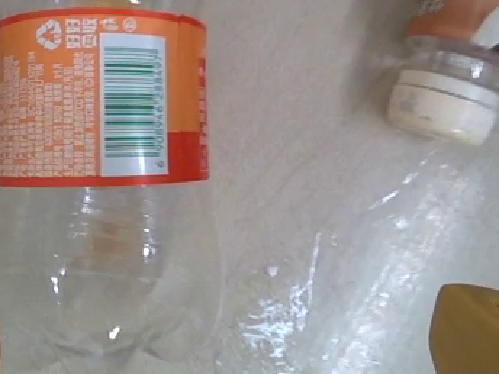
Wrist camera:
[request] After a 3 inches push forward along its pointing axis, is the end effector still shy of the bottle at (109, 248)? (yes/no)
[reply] no
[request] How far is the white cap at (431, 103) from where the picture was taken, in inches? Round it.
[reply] 7
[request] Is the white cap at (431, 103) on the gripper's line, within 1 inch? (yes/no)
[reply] no
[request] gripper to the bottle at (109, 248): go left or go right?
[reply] left
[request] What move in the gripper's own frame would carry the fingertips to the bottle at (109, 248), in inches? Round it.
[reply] left 1, then down 1, then forward 2
